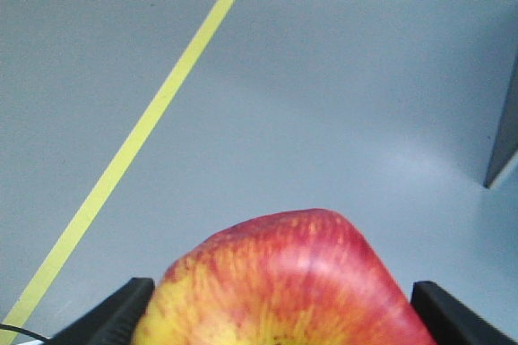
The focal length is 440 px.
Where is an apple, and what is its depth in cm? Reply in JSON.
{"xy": [280, 327], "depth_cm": 9.6}
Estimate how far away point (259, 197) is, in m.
1.274
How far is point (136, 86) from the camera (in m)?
1.455
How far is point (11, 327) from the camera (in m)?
1.106
